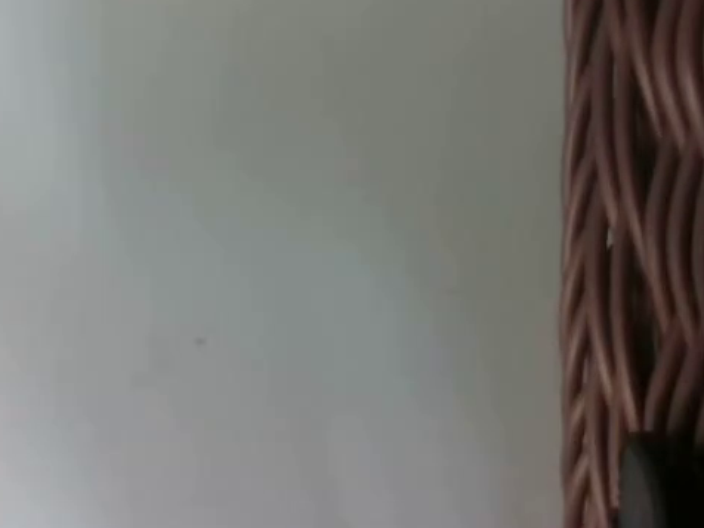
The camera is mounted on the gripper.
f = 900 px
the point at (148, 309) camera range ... 17.1 cm
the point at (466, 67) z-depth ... 18.7 cm
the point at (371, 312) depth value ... 18.8 cm
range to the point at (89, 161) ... 16.2 cm
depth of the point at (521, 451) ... 20.7 cm
